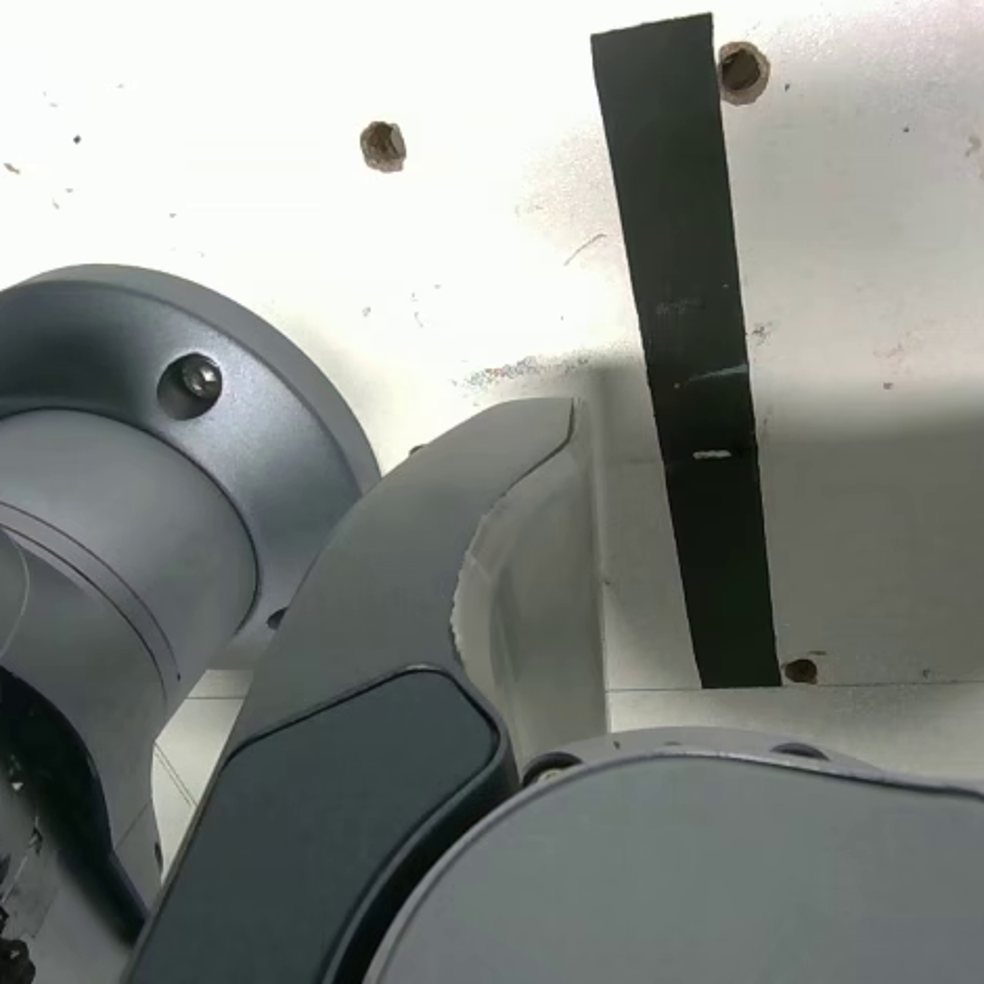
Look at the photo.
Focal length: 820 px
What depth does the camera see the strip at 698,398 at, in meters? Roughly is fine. 0.17 m
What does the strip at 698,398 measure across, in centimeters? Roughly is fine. 2 cm
